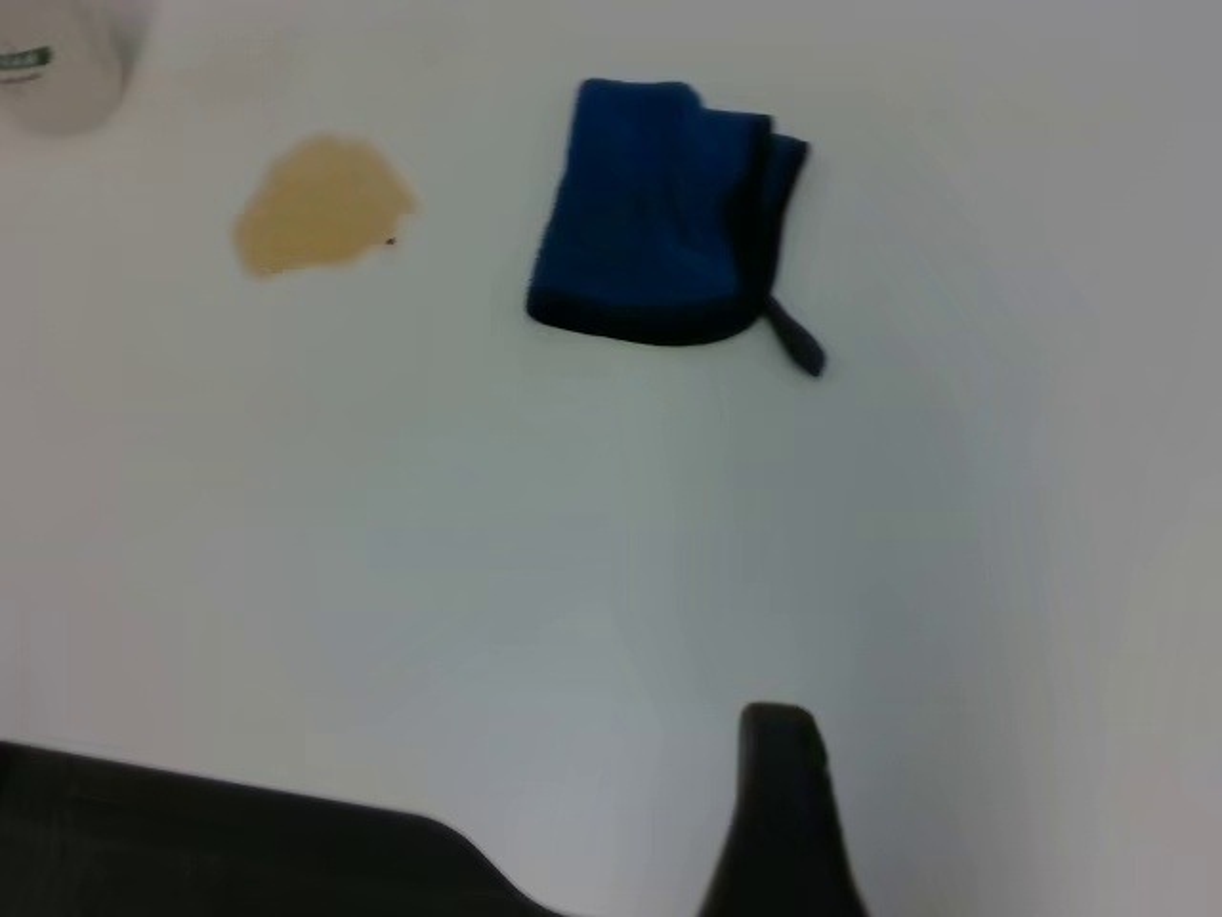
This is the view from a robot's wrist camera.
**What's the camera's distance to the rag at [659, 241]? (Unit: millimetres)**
514 mm

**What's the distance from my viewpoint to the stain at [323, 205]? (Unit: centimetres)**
53.8 cm

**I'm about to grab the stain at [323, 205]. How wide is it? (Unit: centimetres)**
8.0 cm

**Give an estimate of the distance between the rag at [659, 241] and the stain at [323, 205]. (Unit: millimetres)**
157 mm

